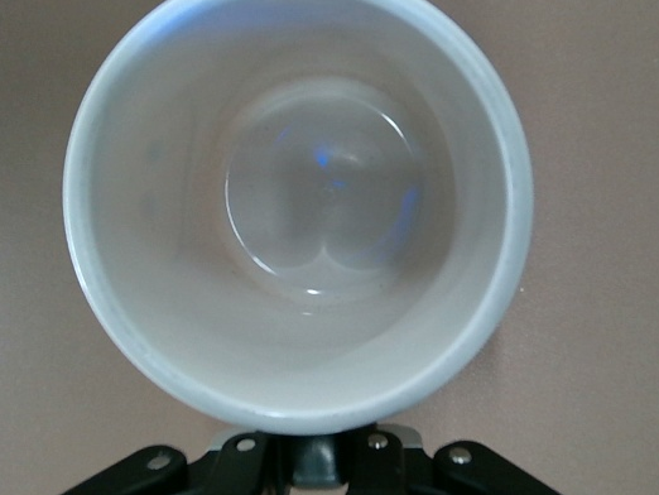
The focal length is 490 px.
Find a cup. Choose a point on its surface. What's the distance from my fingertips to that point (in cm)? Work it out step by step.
Where the fingertips would meet: at (324, 402), depth ≈ 16.4 cm
Cup: at (298, 190), depth ≈ 17.7 cm
Forward = object depth - fingertip depth = 17.7 - 16.4 = 1.3 cm
Right of the fingertips ≈ -1.0 cm
Down from the fingertips ≈ -7.2 cm
Straight-line distance = √(forward² + right² + down²) = √(1.3² + (-1.0)² + (-7.2)²) = 7.4 cm
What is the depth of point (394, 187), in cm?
17.4
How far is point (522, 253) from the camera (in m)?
0.105
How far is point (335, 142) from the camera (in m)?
0.174
